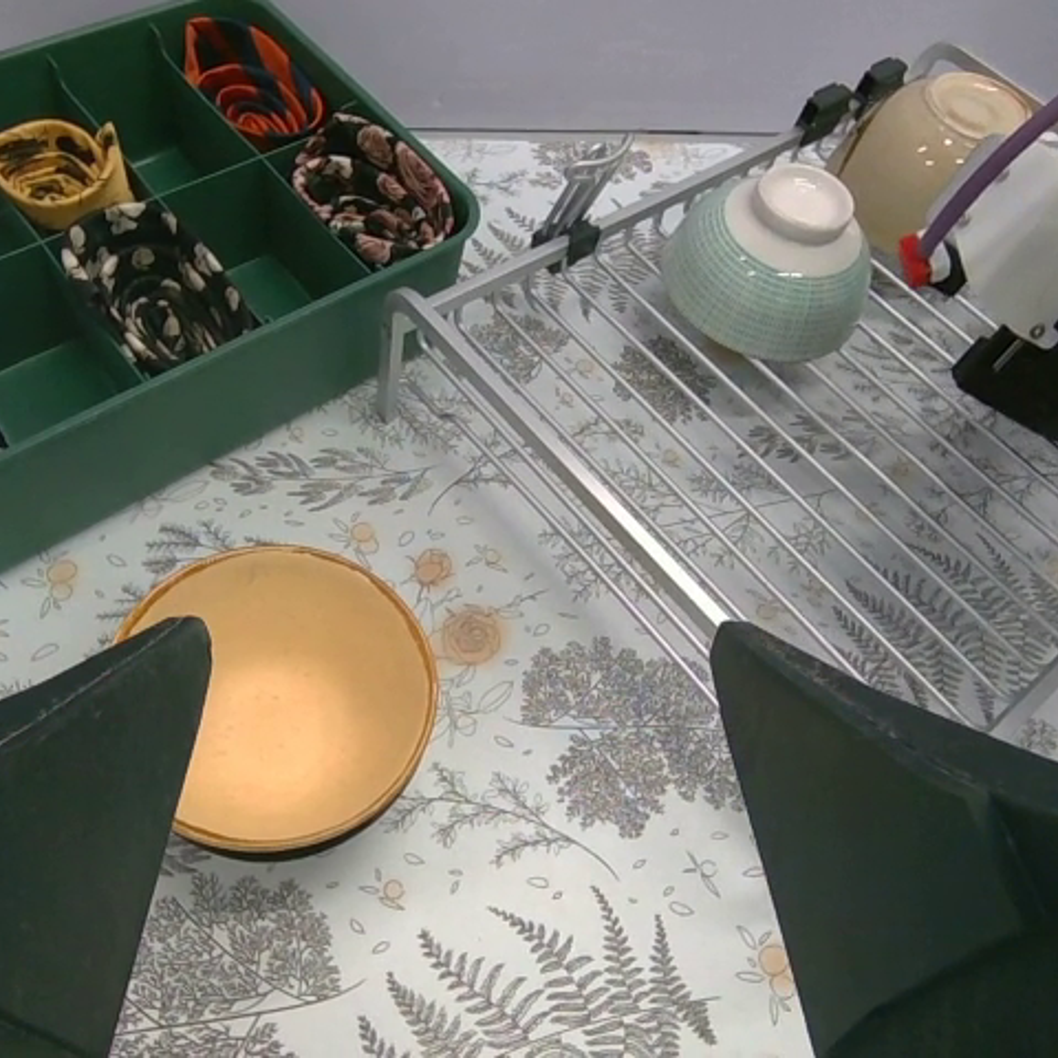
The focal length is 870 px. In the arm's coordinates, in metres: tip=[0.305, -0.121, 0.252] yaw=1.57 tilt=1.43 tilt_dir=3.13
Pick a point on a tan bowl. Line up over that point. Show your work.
Tan bowl: at (320, 699)
Spot straight below the gripper: (385, 884)
Offset right in the picture ≈ -0.030 m
Offset up in the picture ≈ 0.047 m
Picture right, in the arm's axes = (cos(yaw), sin(yaw)) = (cos(1.57), sin(1.57)) = (0.001, 1.000)
Picture up, in the arm's axes = (-sin(yaw), cos(yaw)) = (-1.000, 0.001)
Move = offset right * picture right + offset up * picture up = -0.030 * (0.001, 1.000) + 0.047 * (-1.000, 0.001) = (-0.047, -0.030) m
Target = tip + move = (0.305, -0.121) + (-0.047, -0.030) = (0.258, -0.151) m
Length of the move = sqrt((-0.047)^2 + (-0.030)^2) = 0.056 m
Already lined up (within 0.02 m)? 0.056 >= 0.02, so no
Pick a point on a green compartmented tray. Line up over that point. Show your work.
Green compartmented tray: at (100, 435)
Spot straight below the gripper: (385, 884)
Offset right in the picture ≈ -0.127 m
Offset up in the picture ≈ 0.149 m
Picture right, in the arm's axes = (cos(yaw), sin(yaw)) = (cos(1.57), sin(1.57)) = (0.001, 1.000)
Picture up, in the arm's axes = (-sin(yaw), cos(yaw)) = (-1.000, 0.001)
Move = offset right * picture right + offset up * picture up = -0.127 * (0.001, 1.000) + 0.149 * (-1.000, 0.001) = (-0.149, -0.127) m
Target = tip + move = (0.305, -0.121) + (-0.149, -0.127) = (0.156, -0.248) m
Length of the move = sqrt((-0.149)^2 + (-0.127)^2) = 0.196 m
Already lined up (within 0.02 m)? 0.196 >= 0.02, so no
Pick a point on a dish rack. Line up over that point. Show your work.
Dish rack: at (845, 505)
Spot straight below the gripper: (385, 884)
Offset right in the picture ≈ 0.233 m
Offset up in the picture ≈ 0.195 m
Picture right, in the arm's axes = (cos(yaw), sin(yaw)) = (cos(1.57), sin(1.57)) = (0.001, 1.000)
Picture up, in the arm's axes = (-sin(yaw), cos(yaw)) = (-1.000, 0.001)
Move = offset right * picture right + offset up * picture up = 0.233 * (0.001, 1.000) + 0.195 * (-1.000, 0.001) = (-0.195, 0.233) m
Target = tip + move = (0.305, -0.121) + (-0.195, 0.233) = (0.110, 0.112) m
Length of the move = sqrt((-0.195)^2 + 0.233^2) = 0.304 m
Already lined up (within 0.02 m)? 0.304 >= 0.02, so no
